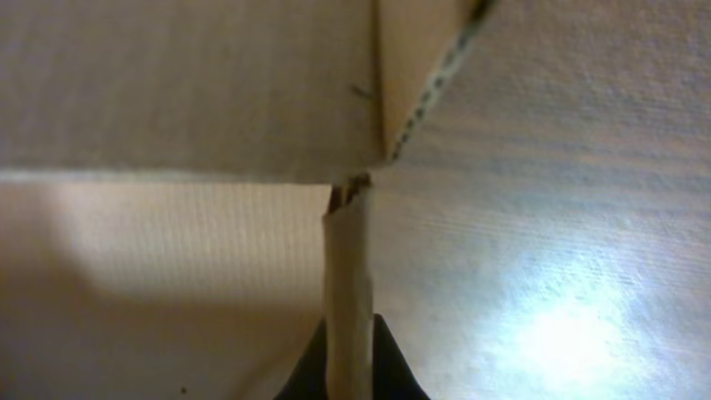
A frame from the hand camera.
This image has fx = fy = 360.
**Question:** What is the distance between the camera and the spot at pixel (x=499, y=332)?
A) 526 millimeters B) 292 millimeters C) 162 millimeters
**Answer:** C)

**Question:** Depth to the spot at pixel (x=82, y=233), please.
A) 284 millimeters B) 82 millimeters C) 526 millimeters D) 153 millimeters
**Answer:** D)

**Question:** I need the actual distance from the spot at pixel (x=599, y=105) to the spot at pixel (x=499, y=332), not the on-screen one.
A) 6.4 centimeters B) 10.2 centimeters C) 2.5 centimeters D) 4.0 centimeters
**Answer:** B)

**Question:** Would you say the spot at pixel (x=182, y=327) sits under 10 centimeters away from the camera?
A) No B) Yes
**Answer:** A)

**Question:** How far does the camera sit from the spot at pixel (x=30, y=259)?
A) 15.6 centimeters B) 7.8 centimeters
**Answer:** A)

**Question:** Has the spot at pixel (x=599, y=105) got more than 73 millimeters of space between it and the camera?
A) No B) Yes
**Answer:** B)

